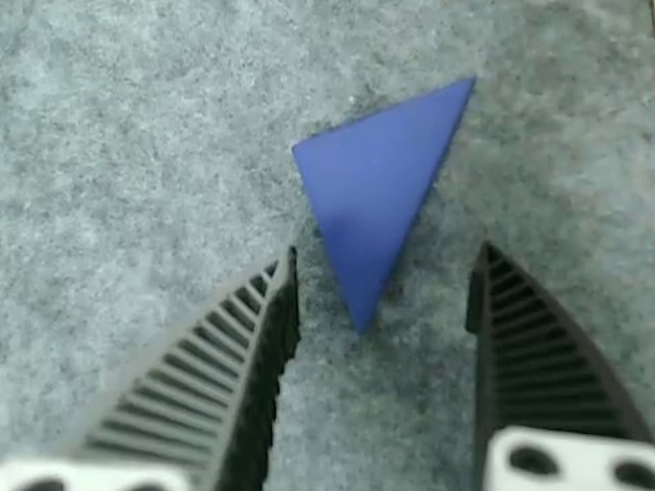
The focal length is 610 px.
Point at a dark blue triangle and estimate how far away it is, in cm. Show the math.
Position in the image: (378, 187)
Opposite edges: (293, 150), (423, 208)
Size in the image = √((423 - 293)² + (208 - 150)²) = 142 px
Real size ≈ 2.9 cm
Distance from the camera = focal length × real size / size in the image = 610 × 2.9 / 142 = 12.5 cm
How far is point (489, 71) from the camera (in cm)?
13.6
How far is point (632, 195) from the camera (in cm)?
13.3
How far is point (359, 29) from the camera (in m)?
0.137
